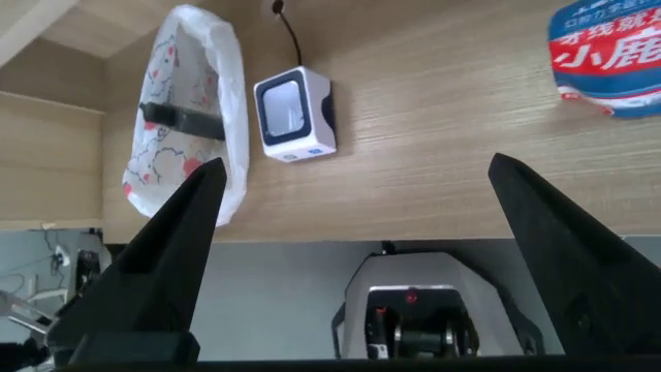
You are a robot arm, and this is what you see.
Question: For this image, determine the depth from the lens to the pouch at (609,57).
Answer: 24.3 centimeters

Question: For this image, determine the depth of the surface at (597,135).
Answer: 32.5 centimeters

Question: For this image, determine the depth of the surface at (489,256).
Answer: 102.0 centimeters

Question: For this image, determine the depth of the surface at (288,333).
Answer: 141.6 centimeters

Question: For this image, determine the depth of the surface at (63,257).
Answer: 234.9 centimeters

